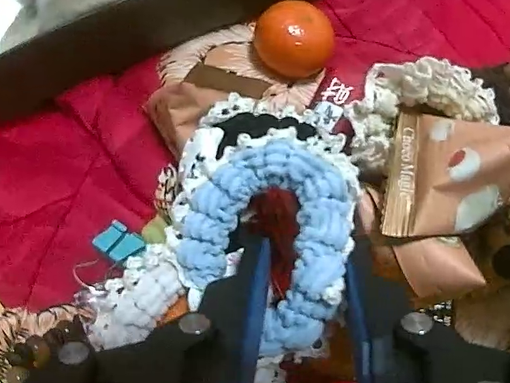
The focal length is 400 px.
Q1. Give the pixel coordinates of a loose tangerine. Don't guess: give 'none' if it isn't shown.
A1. (x=294, y=36)

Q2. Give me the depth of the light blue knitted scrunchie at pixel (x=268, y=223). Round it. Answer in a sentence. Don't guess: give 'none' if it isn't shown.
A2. The distance from the camera to the light blue knitted scrunchie at pixel (x=268, y=223) is 12 cm.

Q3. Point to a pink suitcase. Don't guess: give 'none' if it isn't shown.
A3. none

